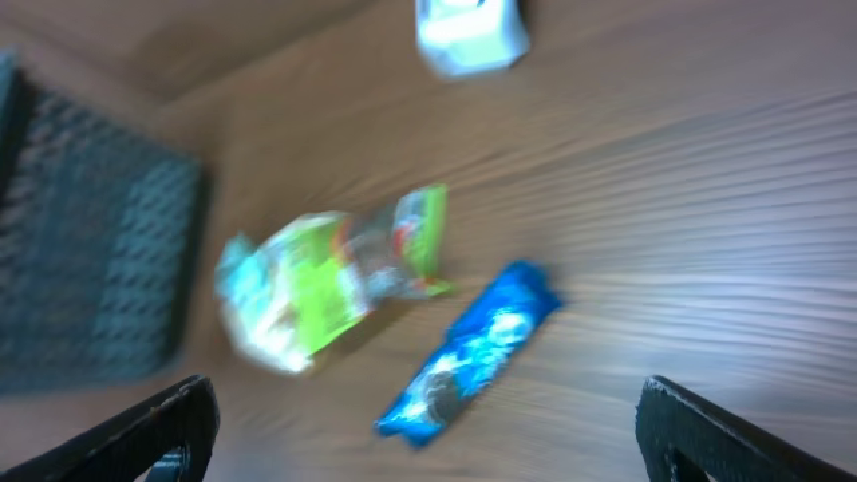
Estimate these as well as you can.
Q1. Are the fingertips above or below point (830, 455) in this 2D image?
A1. Above

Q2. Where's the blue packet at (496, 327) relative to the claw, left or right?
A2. Right

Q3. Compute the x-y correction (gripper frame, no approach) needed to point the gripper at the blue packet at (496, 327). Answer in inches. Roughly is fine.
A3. 2 inches right / 5 inches down

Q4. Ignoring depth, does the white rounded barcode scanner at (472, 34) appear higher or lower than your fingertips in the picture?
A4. Higher

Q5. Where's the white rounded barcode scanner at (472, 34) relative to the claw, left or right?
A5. Right

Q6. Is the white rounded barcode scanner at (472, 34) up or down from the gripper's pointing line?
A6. Up

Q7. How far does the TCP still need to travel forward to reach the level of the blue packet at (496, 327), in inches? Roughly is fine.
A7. 8 inches

